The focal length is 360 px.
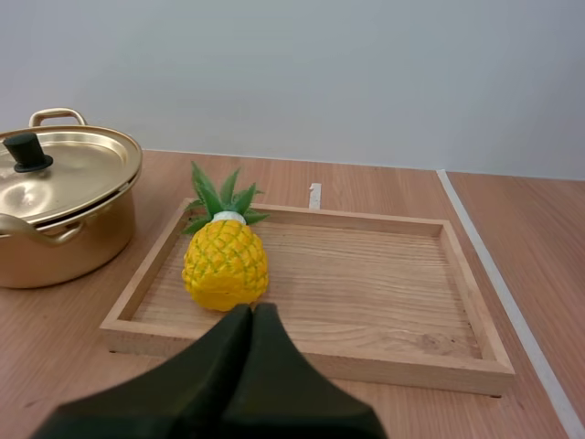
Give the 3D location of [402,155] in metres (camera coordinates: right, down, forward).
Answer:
(0.139, -0.088, 0.464)

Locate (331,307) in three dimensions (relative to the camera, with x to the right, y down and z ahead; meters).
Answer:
(0.026, 0.064, 0.267)

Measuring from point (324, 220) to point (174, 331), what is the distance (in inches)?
6.78

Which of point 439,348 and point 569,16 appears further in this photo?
point 569,16

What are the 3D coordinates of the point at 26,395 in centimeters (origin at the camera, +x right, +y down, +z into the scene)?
(-16.4, 10.5, 21.4)

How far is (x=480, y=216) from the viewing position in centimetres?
38.7

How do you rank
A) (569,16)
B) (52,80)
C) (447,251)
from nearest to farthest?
(447,251)
(569,16)
(52,80)

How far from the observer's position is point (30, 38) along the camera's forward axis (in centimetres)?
41.9

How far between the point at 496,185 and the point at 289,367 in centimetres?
45.5

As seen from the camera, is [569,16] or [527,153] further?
[527,153]

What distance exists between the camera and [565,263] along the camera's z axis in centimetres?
32.7

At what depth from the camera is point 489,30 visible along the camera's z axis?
37.2 centimetres

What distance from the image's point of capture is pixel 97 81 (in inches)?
17.43

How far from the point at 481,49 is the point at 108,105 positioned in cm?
45.7

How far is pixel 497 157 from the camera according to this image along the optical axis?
17.84 inches

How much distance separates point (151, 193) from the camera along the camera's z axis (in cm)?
40.3

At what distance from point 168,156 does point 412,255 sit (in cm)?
34.1

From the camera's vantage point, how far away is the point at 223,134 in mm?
470

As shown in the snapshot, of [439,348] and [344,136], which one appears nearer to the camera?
[439,348]

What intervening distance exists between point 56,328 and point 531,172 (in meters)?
0.54

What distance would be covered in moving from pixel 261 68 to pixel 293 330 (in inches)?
12.20

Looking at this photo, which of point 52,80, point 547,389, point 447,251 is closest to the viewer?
point 547,389

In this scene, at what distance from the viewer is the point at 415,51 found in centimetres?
39.1
